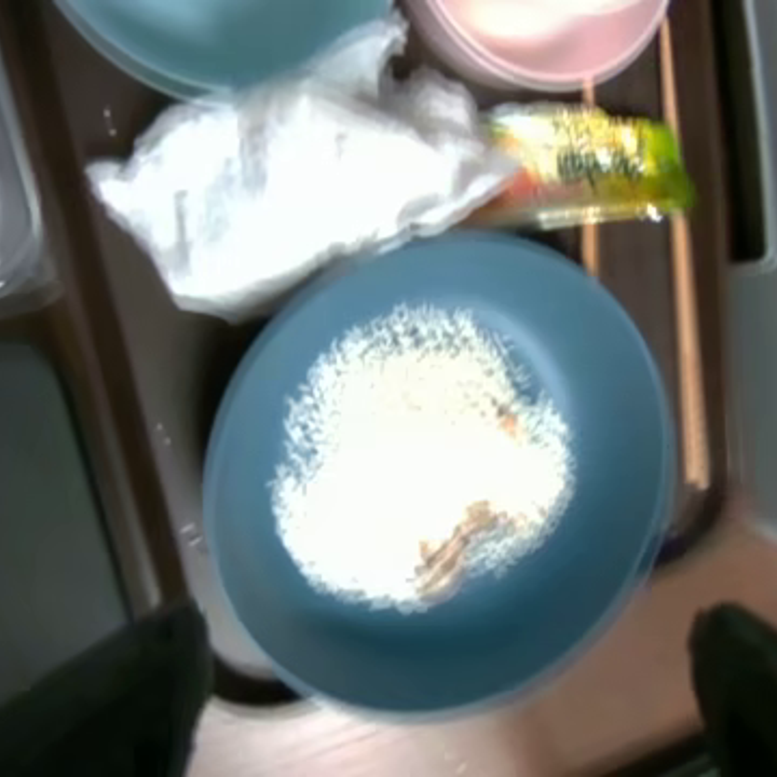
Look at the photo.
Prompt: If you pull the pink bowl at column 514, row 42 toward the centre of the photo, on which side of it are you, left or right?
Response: left

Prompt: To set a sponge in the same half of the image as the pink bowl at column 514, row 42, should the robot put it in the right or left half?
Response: right

